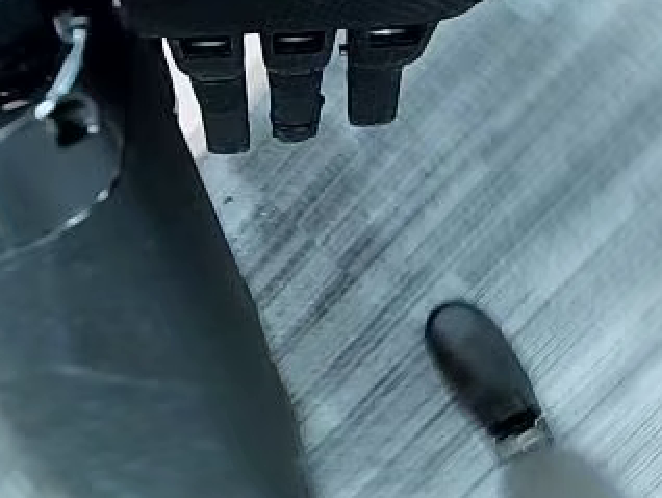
How far does the camera sit from the spot at (500, 142)? Tell me briefly. I'd estimate 24 inches.
Depth to the spot at (317, 421), please. Tell me briefly. Roughly 24 inches.
How long would a straight line from the spot at (317, 421) to the spot at (284, 211) be? Tell me briefly. My estimate is 8 inches.
What's the distance between the spot at (488, 98) and the spot at (575, 153)? Tell me briefly. ~3 inches
Distance of the spot at (575, 153) from the lens? Tell me briefly. Looks like 23 inches.
I want to know how far the spot at (500, 142) is from the spot at (255, 203). Tell me briefly. It's about 9 inches.
the depth at the spot at (284, 211)? Tell me briefly. Close to 24 inches.
